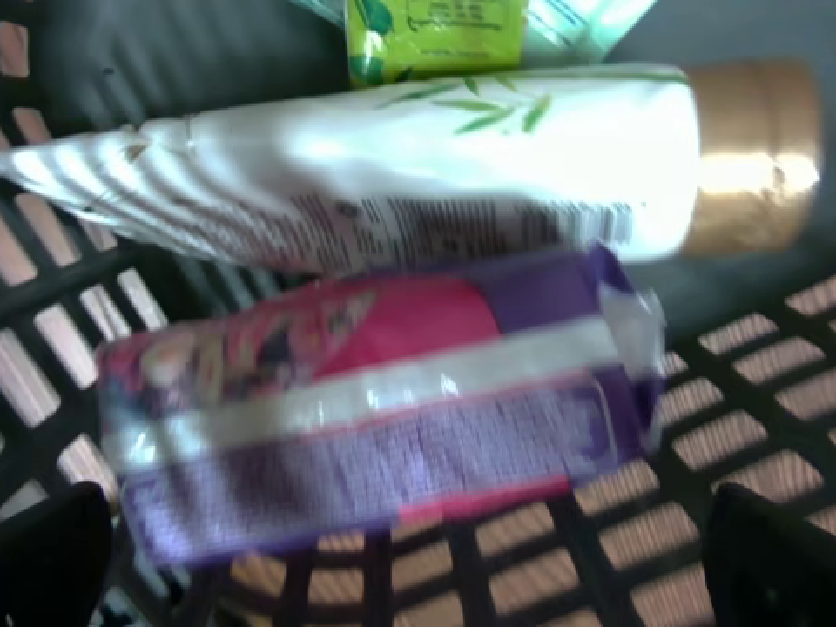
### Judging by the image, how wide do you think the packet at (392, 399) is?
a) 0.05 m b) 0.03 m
a)

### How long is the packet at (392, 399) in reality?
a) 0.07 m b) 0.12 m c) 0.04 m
b)

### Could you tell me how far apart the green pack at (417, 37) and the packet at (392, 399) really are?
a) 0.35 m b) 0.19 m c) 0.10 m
c)

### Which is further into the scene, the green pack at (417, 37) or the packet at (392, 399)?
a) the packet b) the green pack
b)

